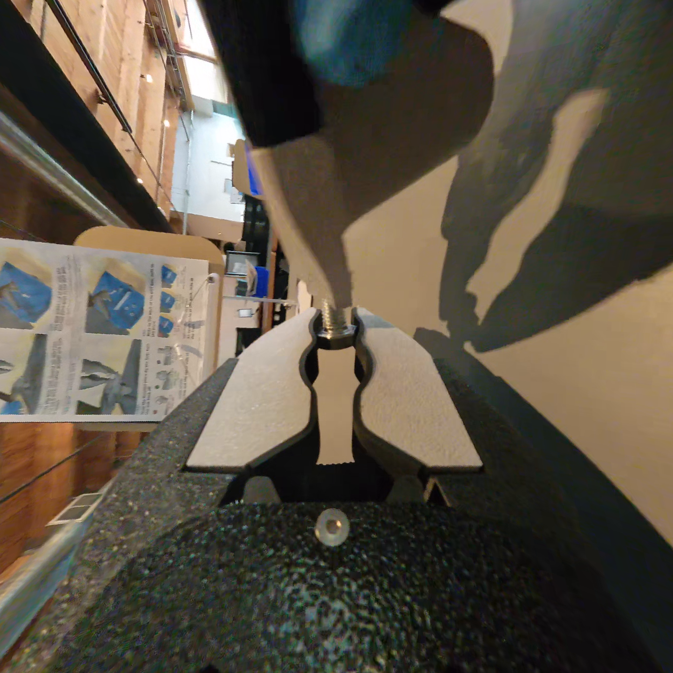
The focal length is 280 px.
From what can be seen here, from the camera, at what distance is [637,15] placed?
0.229 feet

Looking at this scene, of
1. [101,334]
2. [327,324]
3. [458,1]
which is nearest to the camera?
[327,324]

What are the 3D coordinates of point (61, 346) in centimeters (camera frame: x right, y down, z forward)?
(-44.3, 1.6, 45.5)

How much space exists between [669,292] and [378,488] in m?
0.122

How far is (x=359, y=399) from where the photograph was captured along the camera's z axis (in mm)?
79

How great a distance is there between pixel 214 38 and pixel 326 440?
301 mm

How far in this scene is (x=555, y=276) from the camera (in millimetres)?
84

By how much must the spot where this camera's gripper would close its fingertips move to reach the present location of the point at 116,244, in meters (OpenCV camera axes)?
(-0.368, -0.143, 0.330)

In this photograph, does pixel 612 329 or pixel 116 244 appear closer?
pixel 612 329

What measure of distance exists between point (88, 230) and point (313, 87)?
59.4cm

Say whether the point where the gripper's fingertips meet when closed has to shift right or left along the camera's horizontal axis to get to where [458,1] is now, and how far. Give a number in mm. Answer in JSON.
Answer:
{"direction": "right", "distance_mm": 60}

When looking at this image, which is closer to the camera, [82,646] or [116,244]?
[82,646]

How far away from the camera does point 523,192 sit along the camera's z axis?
0.097m

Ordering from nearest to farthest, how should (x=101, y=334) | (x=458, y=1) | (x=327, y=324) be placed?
(x=327, y=324) → (x=458, y=1) → (x=101, y=334)

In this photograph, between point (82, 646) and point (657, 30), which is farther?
point (657, 30)

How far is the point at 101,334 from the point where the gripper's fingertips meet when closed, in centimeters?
50.7

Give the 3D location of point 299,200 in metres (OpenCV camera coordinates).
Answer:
(-0.008, -0.031, 0.064)

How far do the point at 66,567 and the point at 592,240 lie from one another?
496.8 centimetres

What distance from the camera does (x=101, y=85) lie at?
3821mm

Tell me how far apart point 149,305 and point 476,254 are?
52.5 cm

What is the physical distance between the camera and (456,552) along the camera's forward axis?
0.151ft

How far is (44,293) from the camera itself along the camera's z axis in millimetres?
450

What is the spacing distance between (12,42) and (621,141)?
11.892 ft

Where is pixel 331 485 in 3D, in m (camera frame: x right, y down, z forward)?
(-0.003, 0.071, 0.134)

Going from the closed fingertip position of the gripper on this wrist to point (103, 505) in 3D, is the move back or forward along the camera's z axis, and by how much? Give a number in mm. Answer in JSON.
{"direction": "back", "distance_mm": 87}

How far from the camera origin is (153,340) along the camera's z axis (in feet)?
1.582

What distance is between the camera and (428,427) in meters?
0.071
